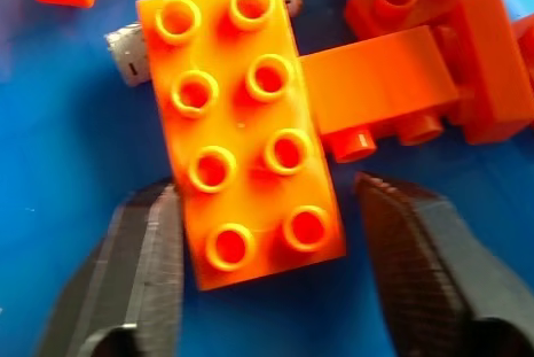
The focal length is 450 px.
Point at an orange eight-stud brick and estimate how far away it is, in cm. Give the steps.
Location: (236, 130)
Edge pixels: (166, 146), (311, 113)
Apparent size = sqrt((311 - 166)^2 + (146 - 113)^2) = 149 px
Actual size ≈ 3.1 cm
Distance from the camera = focal length * actual size / apparent size = 450 * 3.1 / 149 = 9.4 cm
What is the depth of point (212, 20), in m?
0.097
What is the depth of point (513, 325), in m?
0.058
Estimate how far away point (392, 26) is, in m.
0.107
